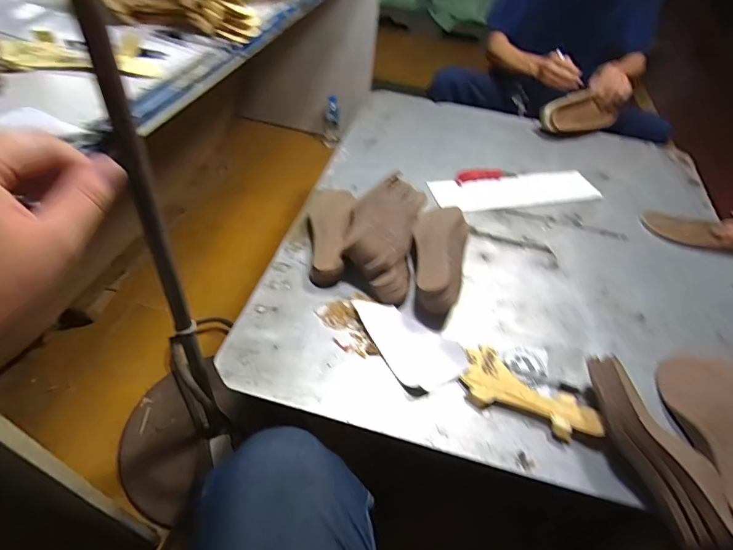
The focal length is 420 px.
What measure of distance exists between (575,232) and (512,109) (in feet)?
2.658

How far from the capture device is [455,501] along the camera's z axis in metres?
0.866

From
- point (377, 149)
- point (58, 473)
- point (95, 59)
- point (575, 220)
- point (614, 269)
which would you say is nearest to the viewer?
point (95, 59)

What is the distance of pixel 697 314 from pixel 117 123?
95.2cm

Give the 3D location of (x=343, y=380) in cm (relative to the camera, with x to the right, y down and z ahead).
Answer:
(-3.3, 15.2, 60.9)

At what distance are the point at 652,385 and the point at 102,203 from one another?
74.7 cm

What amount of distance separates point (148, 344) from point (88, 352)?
0.147m

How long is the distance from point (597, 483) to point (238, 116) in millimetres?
1850

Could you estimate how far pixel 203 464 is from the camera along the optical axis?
3.078ft

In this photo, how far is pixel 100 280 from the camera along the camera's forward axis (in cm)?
116.9

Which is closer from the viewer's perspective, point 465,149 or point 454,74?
point 465,149

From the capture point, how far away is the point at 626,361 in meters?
0.675

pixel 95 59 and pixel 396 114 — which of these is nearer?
pixel 95 59

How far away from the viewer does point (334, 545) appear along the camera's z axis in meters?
0.426

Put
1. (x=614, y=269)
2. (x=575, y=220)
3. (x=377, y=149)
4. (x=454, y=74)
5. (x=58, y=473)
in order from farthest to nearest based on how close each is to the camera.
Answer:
(x=454, y=74) → (x=377, y=149) → (x=575, y=220) → (x=614, y=269) → (x=58, y=473)

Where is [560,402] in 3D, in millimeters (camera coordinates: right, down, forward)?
(275, 181, 598)

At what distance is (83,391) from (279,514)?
841 millimetres

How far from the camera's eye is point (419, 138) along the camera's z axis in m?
1.142

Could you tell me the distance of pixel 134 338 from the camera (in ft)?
3.791

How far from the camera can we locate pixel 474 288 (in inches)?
29.37

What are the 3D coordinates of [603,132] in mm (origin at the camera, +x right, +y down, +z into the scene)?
(660, -396, 1173)

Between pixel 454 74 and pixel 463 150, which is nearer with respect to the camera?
pixel 463 150

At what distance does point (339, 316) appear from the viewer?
0.681 m
